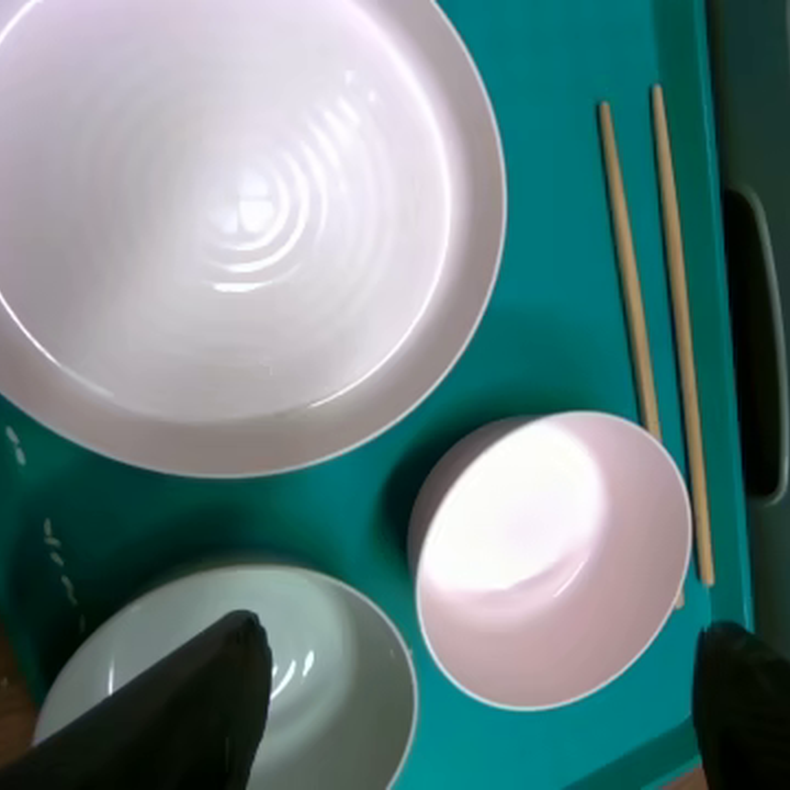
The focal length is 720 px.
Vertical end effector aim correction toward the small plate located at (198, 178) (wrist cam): up
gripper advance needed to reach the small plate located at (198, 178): 6.7 inches
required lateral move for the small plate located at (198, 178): left
